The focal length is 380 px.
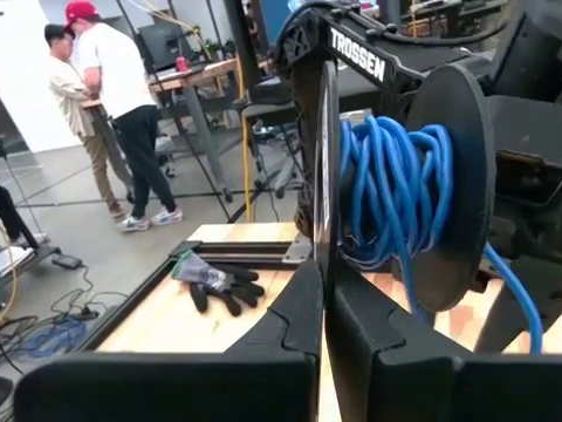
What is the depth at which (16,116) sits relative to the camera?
531.9 cm

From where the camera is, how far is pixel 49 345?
1.973 meters

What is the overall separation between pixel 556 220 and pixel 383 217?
0.442 ft

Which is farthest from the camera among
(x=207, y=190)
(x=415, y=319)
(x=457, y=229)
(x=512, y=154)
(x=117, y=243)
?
(x=207, y=190)

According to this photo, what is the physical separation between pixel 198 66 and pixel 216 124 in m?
0.568

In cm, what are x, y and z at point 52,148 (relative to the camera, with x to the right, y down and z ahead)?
(-327.6, -89.7, 546.0)

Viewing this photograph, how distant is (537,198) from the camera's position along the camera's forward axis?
181 millimetres

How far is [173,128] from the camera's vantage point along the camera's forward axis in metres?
3.722

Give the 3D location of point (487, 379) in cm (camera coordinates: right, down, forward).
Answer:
(1.9, 1.5, 3.4)

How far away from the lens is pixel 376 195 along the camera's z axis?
0.108 meters

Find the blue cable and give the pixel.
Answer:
(391, 199)

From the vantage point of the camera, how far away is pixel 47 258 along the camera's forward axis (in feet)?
9.594

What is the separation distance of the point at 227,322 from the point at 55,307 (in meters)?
2.108

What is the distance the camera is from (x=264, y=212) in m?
2.632

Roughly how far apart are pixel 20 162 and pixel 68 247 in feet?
10.366

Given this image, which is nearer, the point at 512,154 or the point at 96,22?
the point at 512,154

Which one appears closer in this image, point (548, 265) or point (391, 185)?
point (391, 185)

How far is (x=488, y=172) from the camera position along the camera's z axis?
93 millimetres
